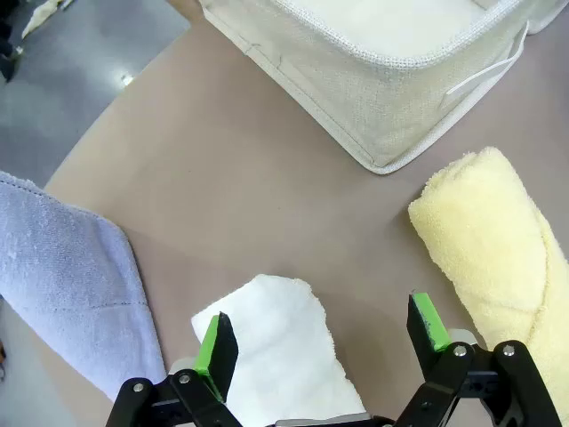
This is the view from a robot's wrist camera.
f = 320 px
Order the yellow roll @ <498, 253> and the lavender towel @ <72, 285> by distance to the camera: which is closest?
yellow roll
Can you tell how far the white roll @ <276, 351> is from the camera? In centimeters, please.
17.5
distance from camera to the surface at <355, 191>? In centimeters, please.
24.6
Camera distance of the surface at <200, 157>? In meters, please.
0.283
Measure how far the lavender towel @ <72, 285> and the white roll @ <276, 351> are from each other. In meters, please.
0.152
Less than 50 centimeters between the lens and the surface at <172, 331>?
Yes.
